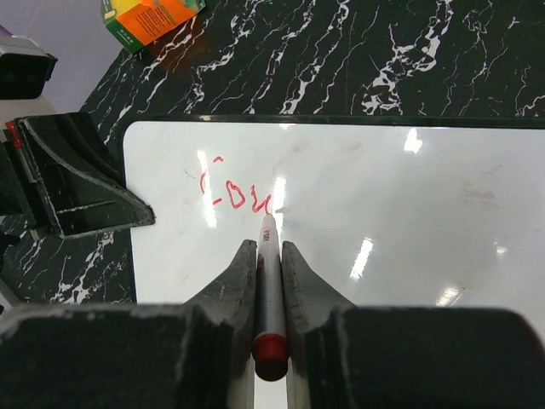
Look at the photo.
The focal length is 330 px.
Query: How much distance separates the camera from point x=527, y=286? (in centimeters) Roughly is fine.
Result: roughly 17 cm
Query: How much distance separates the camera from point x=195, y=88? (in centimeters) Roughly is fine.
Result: roughly 51 cm
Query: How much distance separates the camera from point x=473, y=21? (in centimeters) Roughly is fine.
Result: roughly 39 cm
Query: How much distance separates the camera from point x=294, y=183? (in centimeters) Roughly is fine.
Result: roughly 21 cm
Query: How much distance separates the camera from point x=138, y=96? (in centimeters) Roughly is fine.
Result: roughly 56 cm
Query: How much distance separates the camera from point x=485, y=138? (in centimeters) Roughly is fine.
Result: roughly 17 cm
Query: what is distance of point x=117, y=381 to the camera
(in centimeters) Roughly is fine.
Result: roughly 3 cm
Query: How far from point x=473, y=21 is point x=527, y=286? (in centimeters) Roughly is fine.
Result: roughly 35 cm
